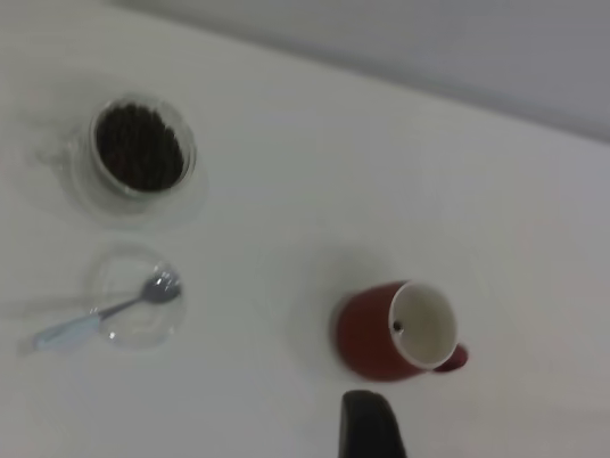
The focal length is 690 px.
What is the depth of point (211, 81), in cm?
68.6
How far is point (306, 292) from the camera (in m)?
0.679
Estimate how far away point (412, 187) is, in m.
0.776
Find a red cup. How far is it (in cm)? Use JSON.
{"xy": [396, 330], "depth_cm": 66.4}
